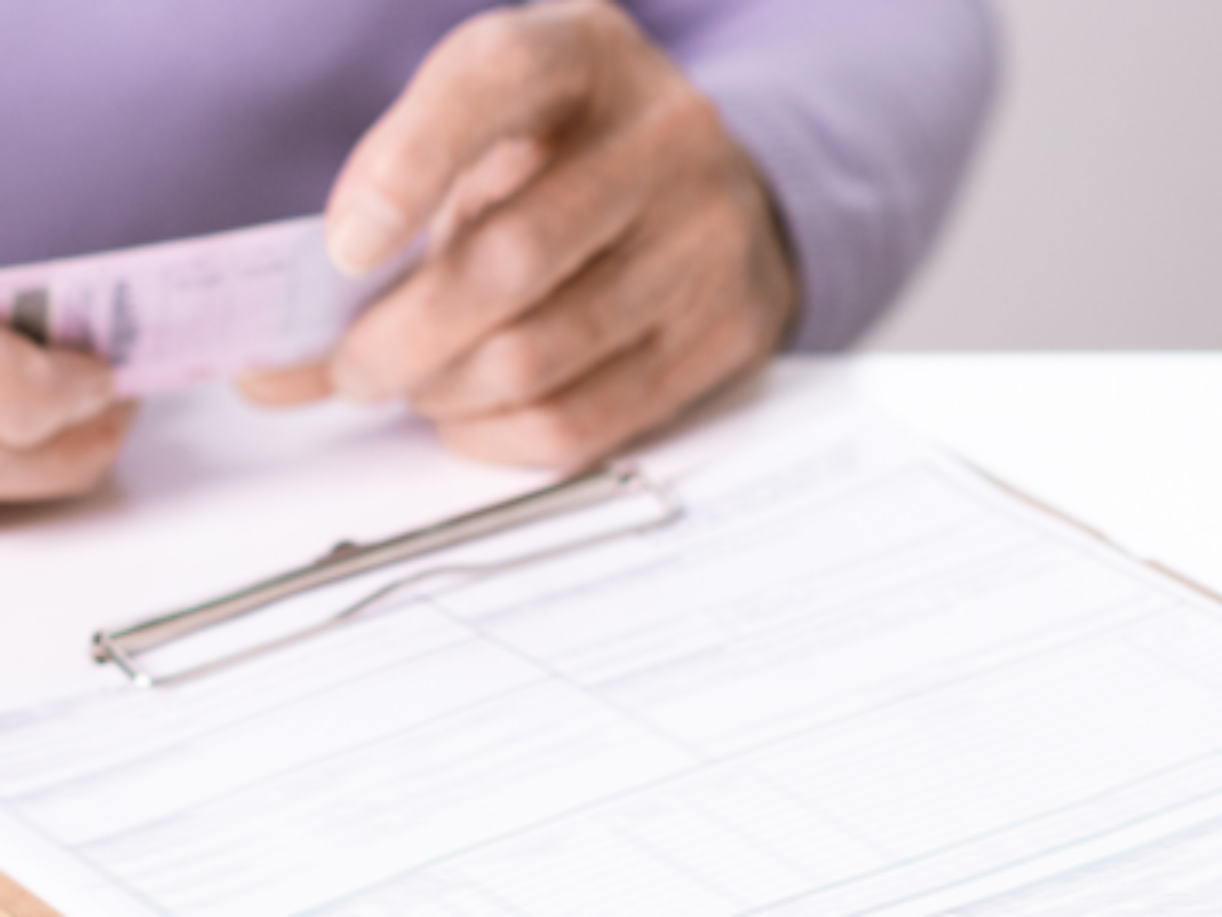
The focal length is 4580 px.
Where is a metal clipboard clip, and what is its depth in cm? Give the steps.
Location: (393, 558)
Endpoints: (90, 654), (667, 489)
Apparent span = √((667 - 90)² + (654 - 489)²) = 600 px
Physical span ≈ 12.5 cm
Depth = focal length · physical span / apparent span = 4580 · 12.5 / 600 = 95.4 cm
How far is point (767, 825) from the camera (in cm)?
83.6
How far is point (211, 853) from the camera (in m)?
0.845
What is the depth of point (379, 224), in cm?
98.6
